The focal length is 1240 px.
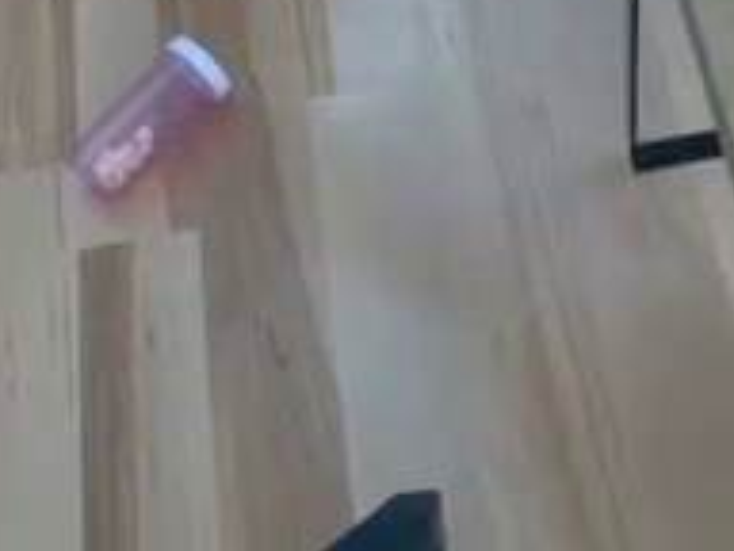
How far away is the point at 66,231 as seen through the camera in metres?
0.47

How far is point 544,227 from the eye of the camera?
17.07 inches

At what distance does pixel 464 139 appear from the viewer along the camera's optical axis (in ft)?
1.50

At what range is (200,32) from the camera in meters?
0.50

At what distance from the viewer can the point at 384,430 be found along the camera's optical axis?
409 millimetres

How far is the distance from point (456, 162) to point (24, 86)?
0.574 ft

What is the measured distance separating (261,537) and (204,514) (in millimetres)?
21

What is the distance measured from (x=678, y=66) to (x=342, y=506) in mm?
203

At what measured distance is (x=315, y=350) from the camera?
0.43 meters

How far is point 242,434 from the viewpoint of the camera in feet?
1.37

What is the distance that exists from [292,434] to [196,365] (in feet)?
0.14

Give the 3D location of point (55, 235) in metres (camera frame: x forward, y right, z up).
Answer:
(0.470, -0.110, 0.014)

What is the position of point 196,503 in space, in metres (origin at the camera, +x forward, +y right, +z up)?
(0.409, -0.053, -0.074)

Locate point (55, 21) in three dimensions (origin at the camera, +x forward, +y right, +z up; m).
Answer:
(0.519, -0.121, 0.101)

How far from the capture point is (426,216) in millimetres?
444

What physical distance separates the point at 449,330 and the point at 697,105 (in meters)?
0.12

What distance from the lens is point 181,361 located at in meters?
0.43

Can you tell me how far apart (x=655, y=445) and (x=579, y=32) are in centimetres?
16.9
